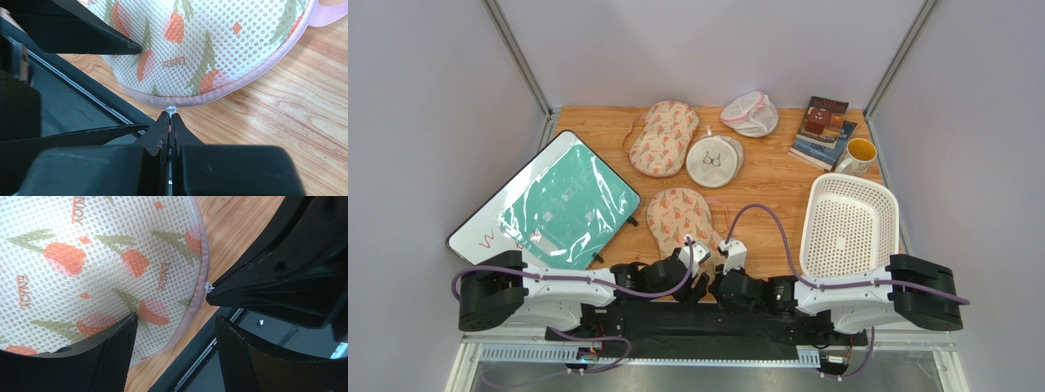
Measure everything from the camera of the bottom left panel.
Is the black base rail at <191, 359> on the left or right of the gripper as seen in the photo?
right

